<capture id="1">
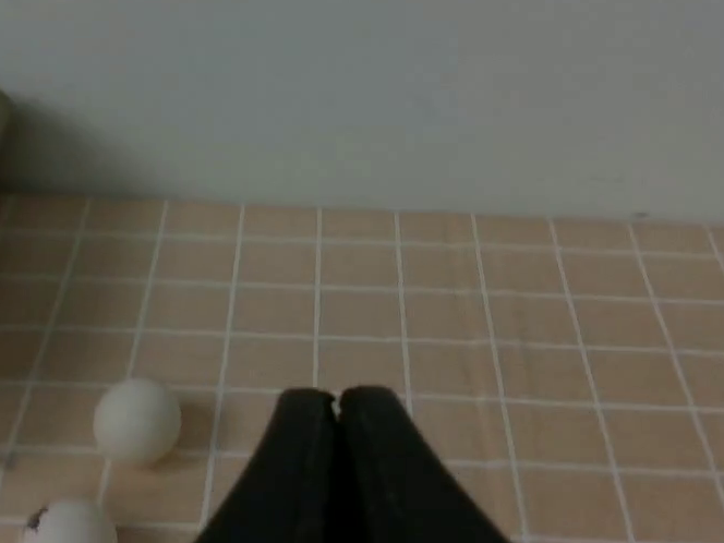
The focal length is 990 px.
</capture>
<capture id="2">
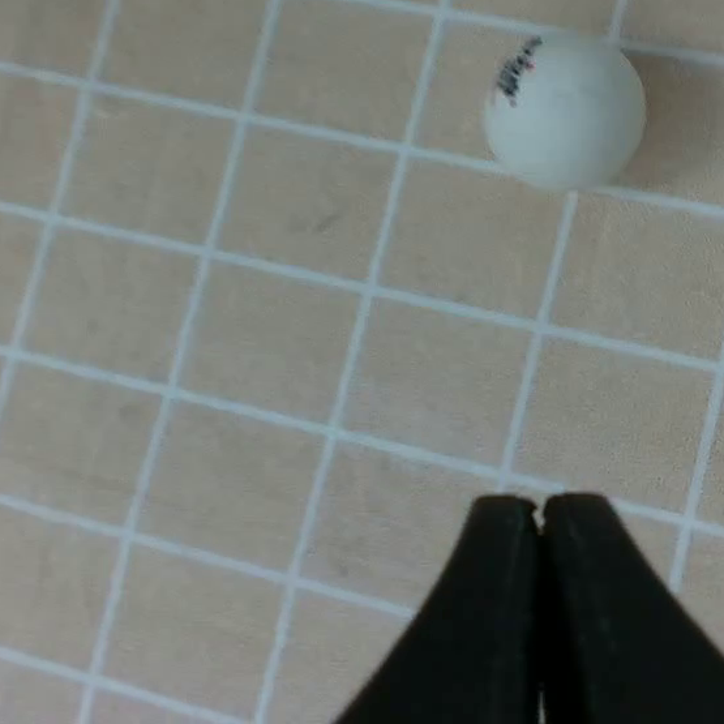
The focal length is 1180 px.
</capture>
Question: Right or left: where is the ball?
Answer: right

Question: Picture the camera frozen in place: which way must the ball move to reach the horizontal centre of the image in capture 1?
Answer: right

